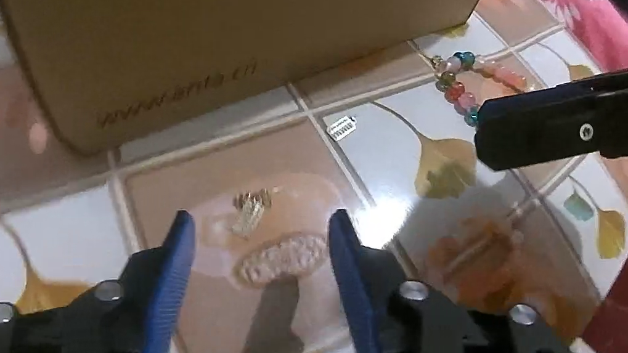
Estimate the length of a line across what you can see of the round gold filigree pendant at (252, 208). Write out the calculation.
Real span ≈ 1.9 cm
Edges: (251, 234), (253, 191)
Apparent span = √((253 − 251)² + (234 − 191)²) = 43 px
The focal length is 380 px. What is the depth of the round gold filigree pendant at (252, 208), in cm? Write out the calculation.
Distance from the camera = focal length × real span ÷ apparent span = 380 × 1.9 ÷ 43 = 16.8 cm
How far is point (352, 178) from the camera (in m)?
0.172
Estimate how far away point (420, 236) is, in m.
0.156
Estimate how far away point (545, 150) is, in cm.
10.0
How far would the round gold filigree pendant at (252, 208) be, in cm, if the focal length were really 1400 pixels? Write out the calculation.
Distance from the camera = focal length × real span ÷ apparent span = 1400 × 1.9 ÷ 43 = 61.9 cm
